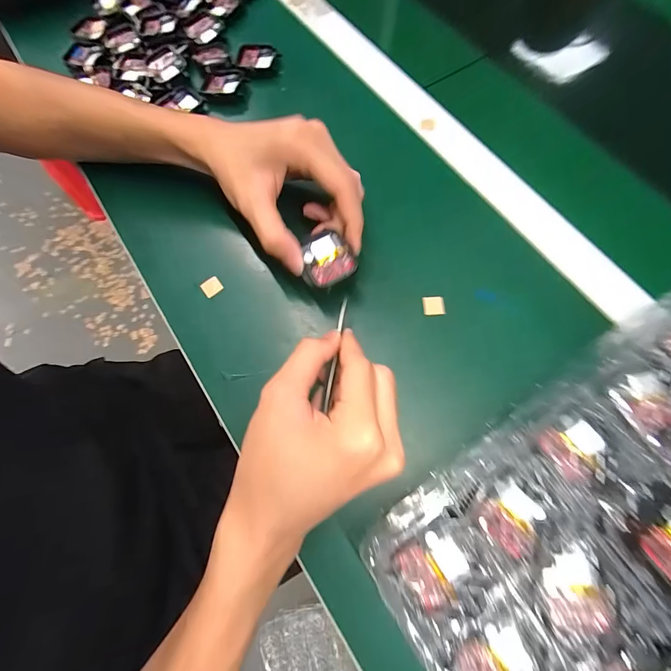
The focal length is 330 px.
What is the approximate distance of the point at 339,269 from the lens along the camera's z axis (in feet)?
0.839

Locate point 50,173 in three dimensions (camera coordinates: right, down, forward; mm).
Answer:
(-1011, -574, 1180)

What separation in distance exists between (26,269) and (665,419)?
1655 millimetres

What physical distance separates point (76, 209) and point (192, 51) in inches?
48.24

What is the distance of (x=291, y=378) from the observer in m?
0.201

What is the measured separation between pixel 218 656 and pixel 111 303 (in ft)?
3.877

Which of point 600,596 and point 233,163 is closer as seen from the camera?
point 600,596

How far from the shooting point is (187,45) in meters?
0.370

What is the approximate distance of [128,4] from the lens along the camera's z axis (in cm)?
39.7

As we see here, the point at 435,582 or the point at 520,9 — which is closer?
the point at 435,582

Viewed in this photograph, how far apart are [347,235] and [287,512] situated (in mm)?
188

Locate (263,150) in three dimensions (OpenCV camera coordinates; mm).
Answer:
(-50, -130, 233)

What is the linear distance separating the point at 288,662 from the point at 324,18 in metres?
1.188

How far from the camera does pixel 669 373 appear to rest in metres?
0.203

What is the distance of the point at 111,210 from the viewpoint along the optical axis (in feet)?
1.053

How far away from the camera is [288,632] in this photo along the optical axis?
77.6 cm

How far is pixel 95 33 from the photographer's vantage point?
0.398m

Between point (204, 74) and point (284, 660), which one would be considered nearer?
point (204, 74)

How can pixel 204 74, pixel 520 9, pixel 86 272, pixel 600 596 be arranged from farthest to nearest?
1. pixel 86 272
2. pixel 520 9
3. pixel 204 74
4. pixel 600 596

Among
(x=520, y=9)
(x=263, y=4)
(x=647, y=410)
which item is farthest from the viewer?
(x=520, y=9)

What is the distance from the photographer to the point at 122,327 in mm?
1090

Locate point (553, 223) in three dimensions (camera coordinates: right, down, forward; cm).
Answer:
(20.1, -10.3, 30.6)

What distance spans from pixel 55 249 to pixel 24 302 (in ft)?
0.731
